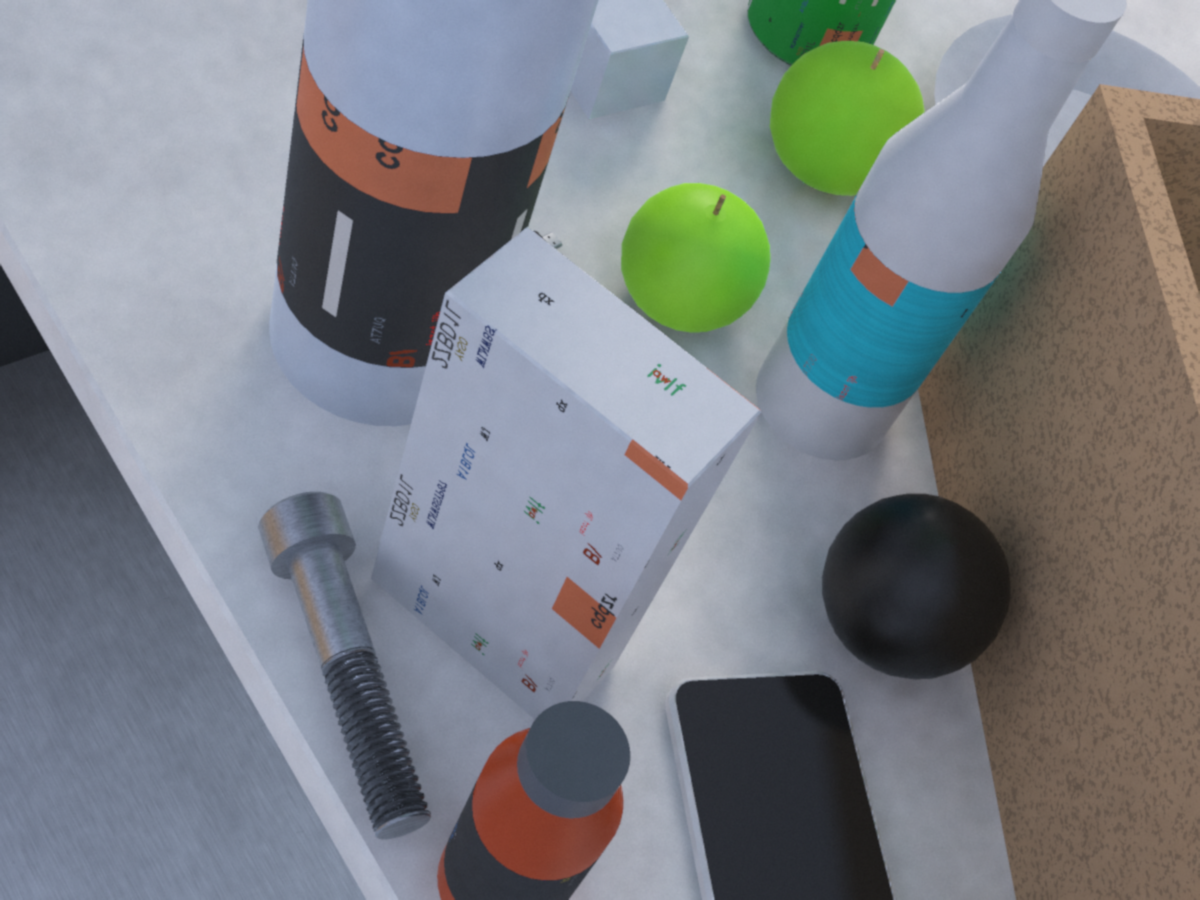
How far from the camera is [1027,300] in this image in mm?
616

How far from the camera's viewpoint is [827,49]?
28.47 inches

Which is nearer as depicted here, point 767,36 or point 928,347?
point 928,347

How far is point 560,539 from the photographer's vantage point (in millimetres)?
493

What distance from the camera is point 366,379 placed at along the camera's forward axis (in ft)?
1.98

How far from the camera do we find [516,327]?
0.45 m

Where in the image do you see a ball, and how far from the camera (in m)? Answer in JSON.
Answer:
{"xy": [916, 586], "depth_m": 0.573}

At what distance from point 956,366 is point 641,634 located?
0.590 feet

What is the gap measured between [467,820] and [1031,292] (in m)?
0.29

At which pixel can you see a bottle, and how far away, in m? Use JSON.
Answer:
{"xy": [926, 236], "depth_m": 0.561}

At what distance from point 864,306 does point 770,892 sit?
0.701ft

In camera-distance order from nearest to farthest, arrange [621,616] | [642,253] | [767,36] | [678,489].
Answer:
1. [678,489]
2. [621,616]
3. [642,253]
4. [767,36]

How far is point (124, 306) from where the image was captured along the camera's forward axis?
2.071 feet

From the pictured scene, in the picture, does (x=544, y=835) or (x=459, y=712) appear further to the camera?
(x=459, y=712)

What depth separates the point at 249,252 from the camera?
0.66 metres

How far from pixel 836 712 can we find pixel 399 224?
241mm

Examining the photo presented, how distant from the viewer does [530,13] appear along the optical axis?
46.1 centimetres

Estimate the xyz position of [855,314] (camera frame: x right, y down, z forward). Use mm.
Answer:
(96, -51, 604)

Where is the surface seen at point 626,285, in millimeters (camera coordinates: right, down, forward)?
(11, -69, 675)
